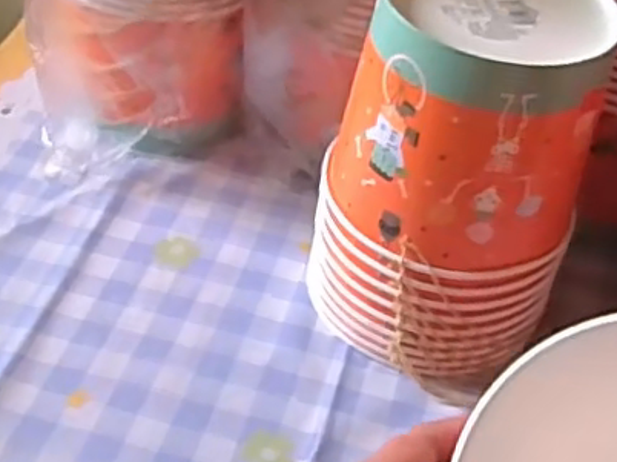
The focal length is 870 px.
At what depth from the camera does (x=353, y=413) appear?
1.801 feet

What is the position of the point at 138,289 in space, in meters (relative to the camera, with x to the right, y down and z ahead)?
(-0.120, 0.042, 0.615)

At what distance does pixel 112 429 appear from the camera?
524mm

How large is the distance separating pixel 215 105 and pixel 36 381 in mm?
266

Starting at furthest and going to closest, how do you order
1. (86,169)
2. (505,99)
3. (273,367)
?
(86,169) > (273,367) > (505,99)

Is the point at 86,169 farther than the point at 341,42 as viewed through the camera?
Yes

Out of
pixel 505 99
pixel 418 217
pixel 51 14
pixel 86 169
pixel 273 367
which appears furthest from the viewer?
pixel 86 169

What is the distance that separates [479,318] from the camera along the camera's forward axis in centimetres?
54.1

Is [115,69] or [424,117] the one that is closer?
[424,117]

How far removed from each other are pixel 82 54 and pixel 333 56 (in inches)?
7.84

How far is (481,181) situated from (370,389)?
0.165 metres

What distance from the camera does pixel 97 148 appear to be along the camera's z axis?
70.9cm

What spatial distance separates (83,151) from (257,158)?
0.142 m

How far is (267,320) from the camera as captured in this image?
601 mm

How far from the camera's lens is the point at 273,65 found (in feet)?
2.090

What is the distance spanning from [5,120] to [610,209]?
0.500 metres

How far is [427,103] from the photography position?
46.2 centimetres

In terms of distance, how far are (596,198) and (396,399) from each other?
0.717 feet

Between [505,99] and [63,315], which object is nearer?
[505,99]

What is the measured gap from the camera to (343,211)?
0.541 m

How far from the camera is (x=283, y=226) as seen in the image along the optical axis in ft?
2.224

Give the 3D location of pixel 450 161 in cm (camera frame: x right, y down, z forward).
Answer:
(7.7, -3.7, 47.2)

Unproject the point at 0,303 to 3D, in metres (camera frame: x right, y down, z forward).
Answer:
(-0.211, 0.050, 0.592)
